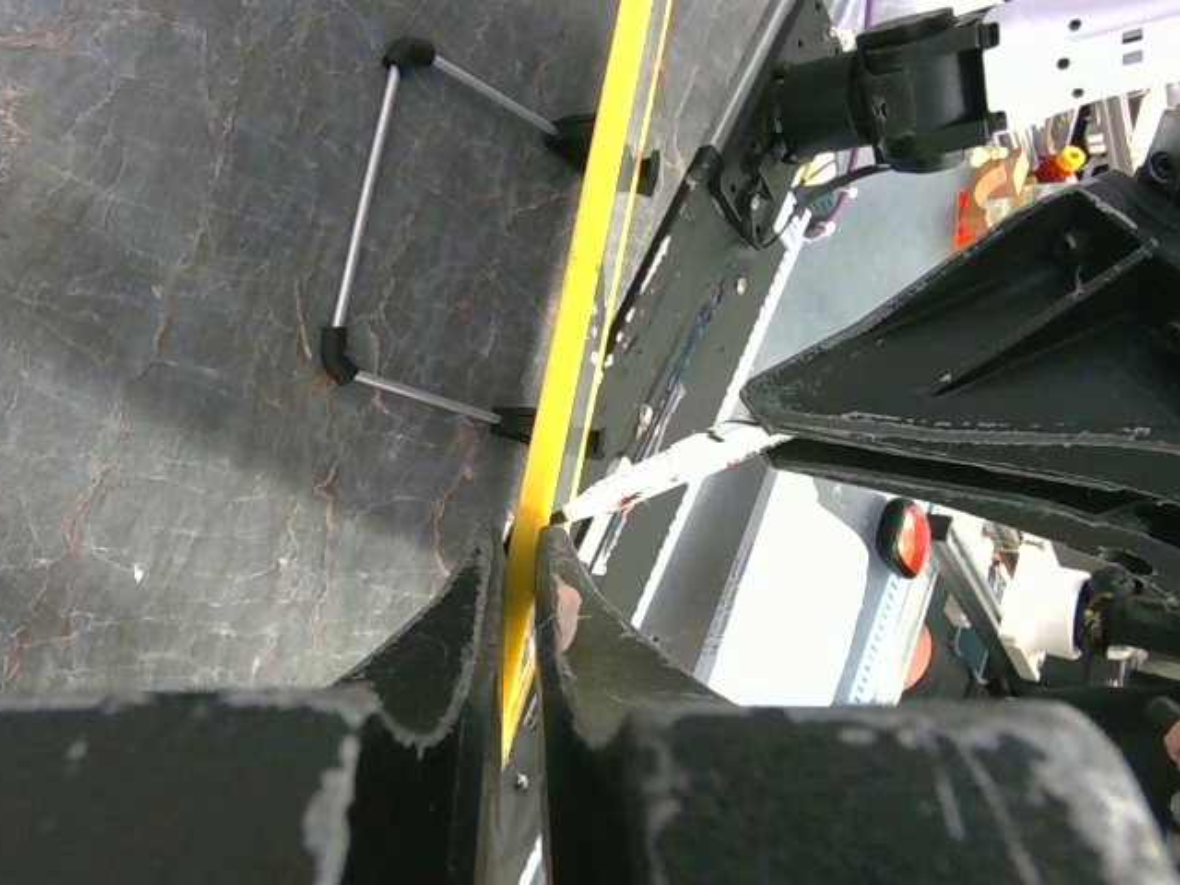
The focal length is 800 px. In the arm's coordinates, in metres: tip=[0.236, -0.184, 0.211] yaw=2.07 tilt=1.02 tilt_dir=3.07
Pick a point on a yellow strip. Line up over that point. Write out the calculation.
Yellow strip: at (618, 115)
Spot straight below the gripper: (167, 462)
Gap right in the picture ≈ 0.023 m
Gap up in the picture ≈ 0.081 m
Picture right, in the arm's axes = (cos(yaw), sin(yaw)) = (cos(2.07), sin(2.07)) = (-0.479, 0.878)
Picture up, in the arm's axes = (-sin(yaw), cos(yaw)) = (-0.878, -0.479)
Move = gap right × picture right + gap up × picture up = 0.023 × (-0.479, 0.878) + 0.081 × (-0.878, -0.479) = (-0.082, -0.019) m
Target = tip + move = (0.236, -0.184) + (-0.082, -0.019) = (0.154, -0.203) m
Distance to move = √((-0.082)² + (-0.019)²) = 0.084 m
Already lined up (within 0.02 m)? 0.084 ≥ 0.02, so no
